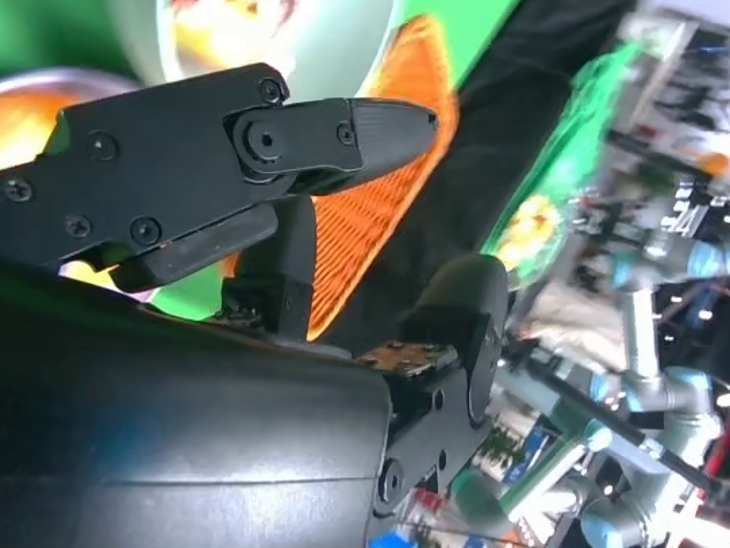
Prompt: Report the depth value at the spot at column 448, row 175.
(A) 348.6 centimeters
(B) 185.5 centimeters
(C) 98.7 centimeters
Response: C

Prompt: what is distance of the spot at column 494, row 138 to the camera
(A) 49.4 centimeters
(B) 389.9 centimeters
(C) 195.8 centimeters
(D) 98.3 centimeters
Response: D

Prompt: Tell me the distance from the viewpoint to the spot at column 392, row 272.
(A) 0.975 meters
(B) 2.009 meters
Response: A

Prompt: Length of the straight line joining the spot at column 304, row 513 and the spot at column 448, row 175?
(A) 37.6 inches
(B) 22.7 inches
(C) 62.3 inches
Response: A

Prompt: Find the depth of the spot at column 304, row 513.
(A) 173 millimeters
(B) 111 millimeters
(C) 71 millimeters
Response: C

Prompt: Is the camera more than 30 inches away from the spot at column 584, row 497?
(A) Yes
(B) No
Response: A

